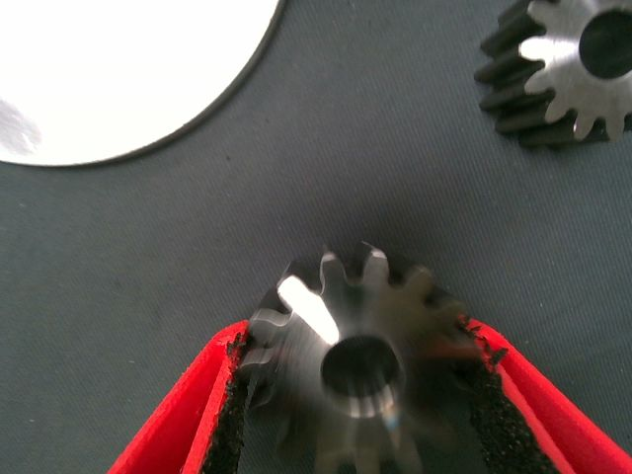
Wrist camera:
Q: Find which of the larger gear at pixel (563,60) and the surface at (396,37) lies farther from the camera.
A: surface at (396,37)
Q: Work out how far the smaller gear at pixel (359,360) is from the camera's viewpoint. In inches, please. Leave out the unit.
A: 3.1
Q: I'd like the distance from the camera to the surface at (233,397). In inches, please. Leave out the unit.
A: 2.8
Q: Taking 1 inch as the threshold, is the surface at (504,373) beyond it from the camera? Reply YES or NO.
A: YES
